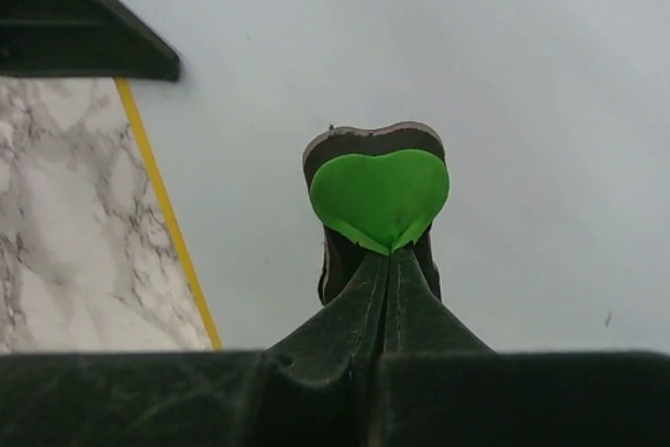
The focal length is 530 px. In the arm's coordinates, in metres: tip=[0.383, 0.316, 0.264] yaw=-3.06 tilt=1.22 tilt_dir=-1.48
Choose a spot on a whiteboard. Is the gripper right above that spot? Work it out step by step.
Whiteboard: pixel (619, 58)
Where the gripper would land: (392, 260)
Gap right in the picture: about 0.098 m
Gap up in the picture: about 0.103 m
Picture right, in the arm's axes = (cos(yaw), sin(yaw)) = (cos(-3.06), sin(-3.06)) = (-0.997, -0.082)
Picture up, in the arm's axes = (-sin(yaw), cos(yaw)) = (0.082, -0.997)
Move = gap right * picture right + gap up * picture up = 0.098 * (-0.997, -0.082) + 0.103 * (0.082, -0.997) = (-0.089, -0.111) m
New position = tip + move = (0.383, 0.316) + (-0.089, -0.111) = (0.294, 0.205) m
Length of the move = sqrt((-0.089)^2 + (-0.111)^2) = 0.142 m
Lined up (within 0.02 m)? 0.142 >= 0.02, so no
